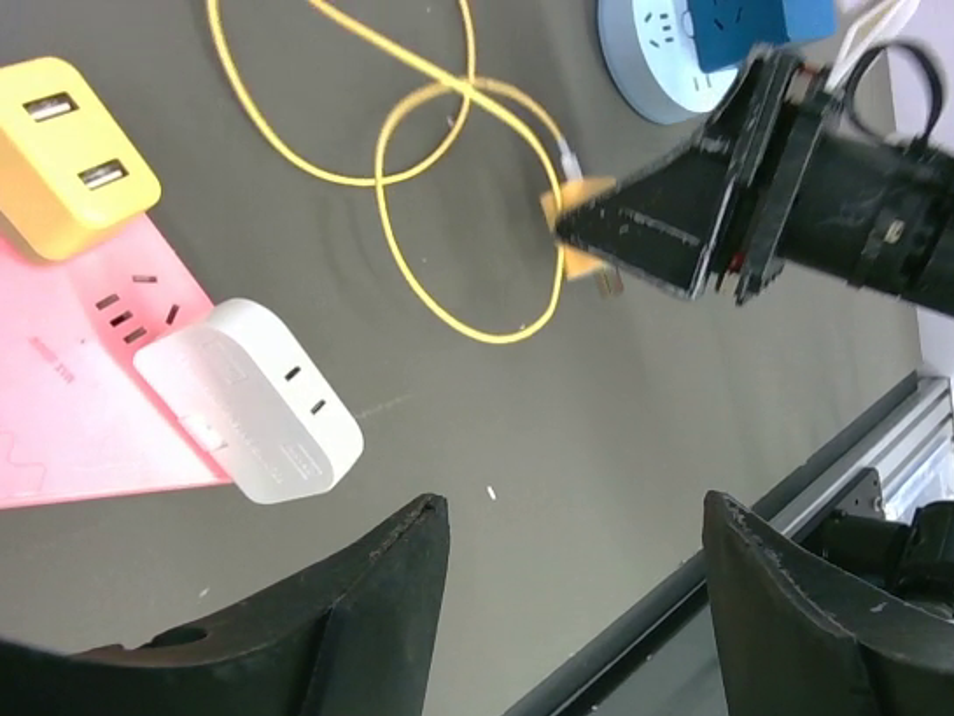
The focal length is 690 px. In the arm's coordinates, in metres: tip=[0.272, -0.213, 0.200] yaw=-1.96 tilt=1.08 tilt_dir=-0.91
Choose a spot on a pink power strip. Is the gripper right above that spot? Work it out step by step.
Pink power strip: pixel (88, 433)
Where the gripper would land: (281, 469)
Error right in the image ≈ -0.073 m
Error up in the image ≈ 0.017 m
Image right, in the arm's axes = (cos(yaw), sin(yaw)) = (cos(-1.96), sin(-1.96)) = (-0.379, -0.925)
Image up, in the arm's axes = (-sin(yaw), cos(yaw)) = (0.925, -0.379)
Move = error right × image right + error up × image up = -0.073 × (-0.379, -0.925) + 0.017 × (0.925, -0.379) = (0.043, 0.061) m
Goal = tip + move = (0.272, -0.213) + (0.043, 0.061) = (0.315, -0.152) m
Distance to move = √(0.043² + 0.061²) = 0.075 m
Lined up (within 0.02 m)? 0.075 ≥ 0.02, so no
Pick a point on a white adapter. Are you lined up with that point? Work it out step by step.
White adapter: pixel (247, 393)
Where the gripper would land: (281, 469)
Error right in the image ≈ -0.037 m
Error up in the image ≈ 0.029 m
Image right, in the arm's axes = (cos(yaw), sin(yaw)) = (cos(-1.96), sin(-1.96)) = (-0.379, -0.925)
Image up, in the arm's axes = (-sin(yaw), cos(yaw)) = (0.925, -0.379)
Move = error right × image right + error up × image up = -0.037 × (-0.379, -0.925) + 0.029 × (0.925, -0.379) = (0.041, 0.023) m
Goal = tip + move = (0.272, -0.213) + (0.041, 0.023) = (0.313, -0.190) m
Distance to move = √(0.041² + 0.023²) = 0.047 m
Lined up (within 0.02 m)? 0.047 ≥ 0.02, so no
